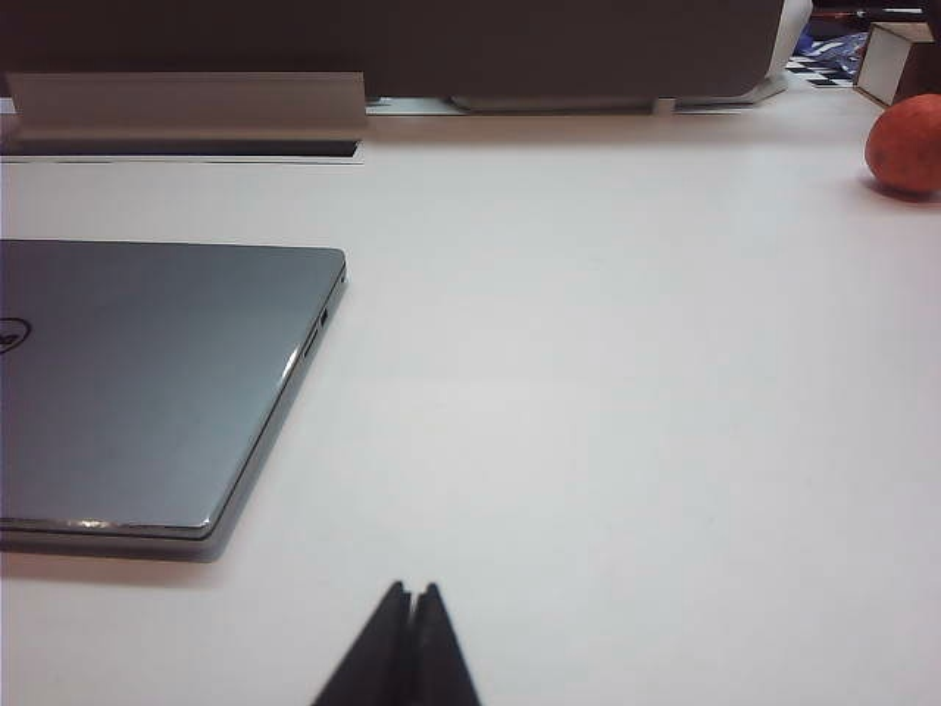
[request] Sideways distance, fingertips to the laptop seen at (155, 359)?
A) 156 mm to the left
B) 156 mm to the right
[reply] A)
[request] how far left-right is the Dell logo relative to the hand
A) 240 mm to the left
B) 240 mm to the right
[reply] A)
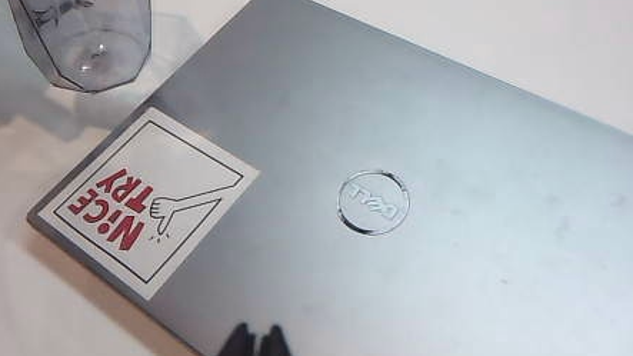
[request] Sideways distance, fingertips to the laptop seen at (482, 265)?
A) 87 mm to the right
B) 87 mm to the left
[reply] A)
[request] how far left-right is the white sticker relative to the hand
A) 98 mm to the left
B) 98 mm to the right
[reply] A)
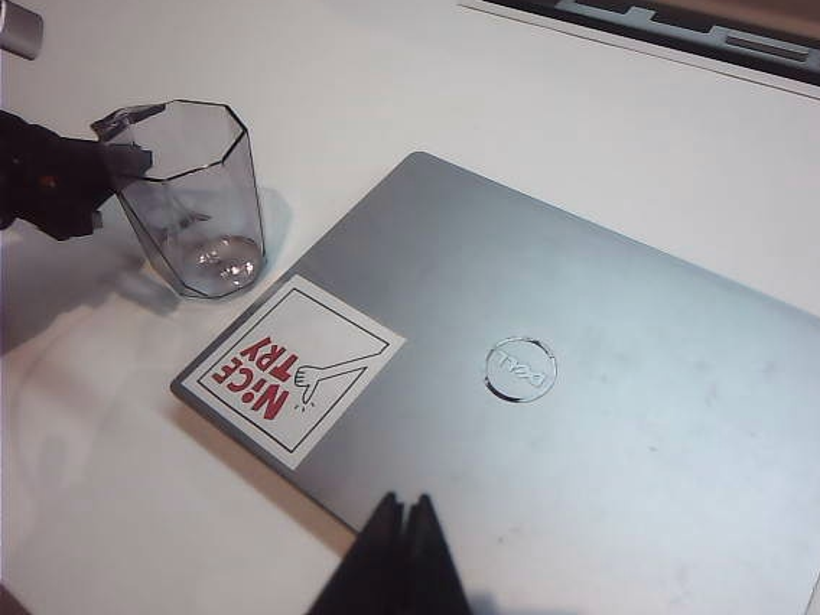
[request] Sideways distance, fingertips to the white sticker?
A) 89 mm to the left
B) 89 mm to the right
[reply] A)
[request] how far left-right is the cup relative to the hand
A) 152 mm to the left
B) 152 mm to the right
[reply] A)
